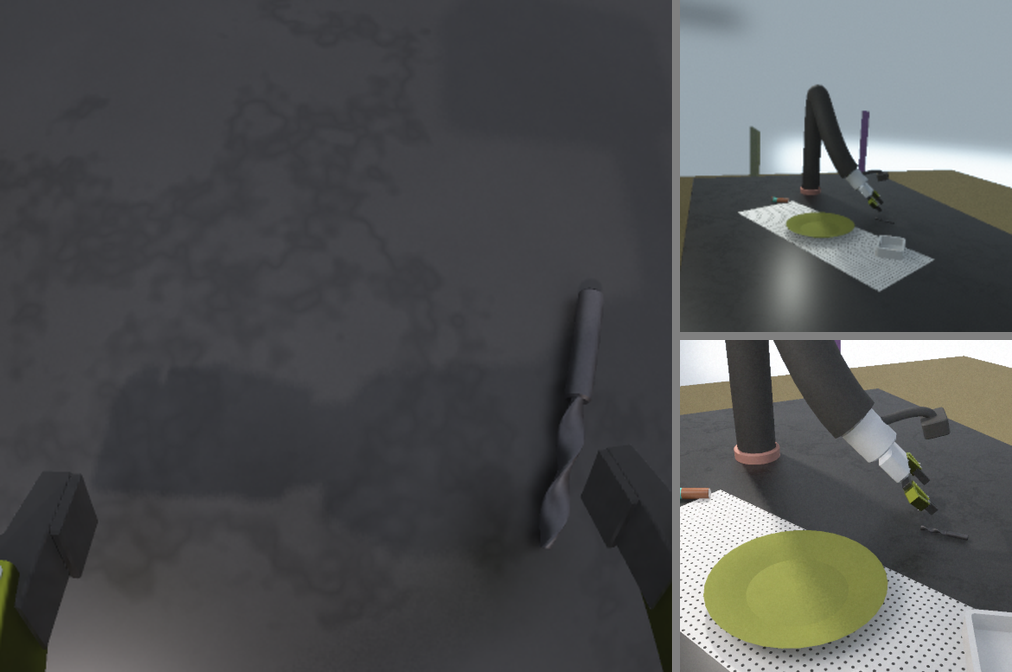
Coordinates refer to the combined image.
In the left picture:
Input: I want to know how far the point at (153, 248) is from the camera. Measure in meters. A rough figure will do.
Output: 0.14 meters, roughly.
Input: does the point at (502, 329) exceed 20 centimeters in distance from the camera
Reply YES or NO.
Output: NO
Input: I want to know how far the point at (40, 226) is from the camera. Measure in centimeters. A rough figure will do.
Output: I'd say 14 centimeters.
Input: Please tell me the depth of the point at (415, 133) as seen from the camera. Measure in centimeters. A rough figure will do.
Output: Estimated at 16 centimeters.
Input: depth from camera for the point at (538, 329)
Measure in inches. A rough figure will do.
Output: Somewhere near 6 inches.
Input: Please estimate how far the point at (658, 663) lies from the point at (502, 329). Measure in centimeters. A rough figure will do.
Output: Just about 11 centimeters.
